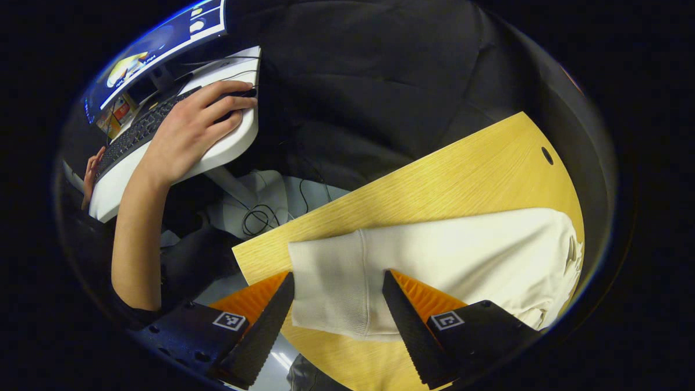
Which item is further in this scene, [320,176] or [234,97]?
[320,176]

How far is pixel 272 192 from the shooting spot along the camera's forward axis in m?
0.980

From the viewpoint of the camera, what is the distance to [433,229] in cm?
15.2

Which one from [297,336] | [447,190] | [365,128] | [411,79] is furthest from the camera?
[365,128]

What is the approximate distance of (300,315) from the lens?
120 millimetres

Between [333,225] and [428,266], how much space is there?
0.306 ft

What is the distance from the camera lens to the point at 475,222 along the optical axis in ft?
0.515

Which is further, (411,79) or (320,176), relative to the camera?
(320,176)

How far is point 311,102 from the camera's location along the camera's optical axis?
61.7 cm

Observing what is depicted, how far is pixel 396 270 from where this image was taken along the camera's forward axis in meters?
0.138

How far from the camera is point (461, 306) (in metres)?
0.078

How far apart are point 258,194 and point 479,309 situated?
41.84 inches

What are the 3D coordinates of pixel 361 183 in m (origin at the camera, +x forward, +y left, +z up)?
(1.150, -0.085, 0.085)

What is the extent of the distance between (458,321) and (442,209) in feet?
0.408

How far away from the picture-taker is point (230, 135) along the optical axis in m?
0.172

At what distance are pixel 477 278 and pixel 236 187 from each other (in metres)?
0.851

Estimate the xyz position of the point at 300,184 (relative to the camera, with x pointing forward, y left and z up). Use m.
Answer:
(1.047, 0.273, 0.072)
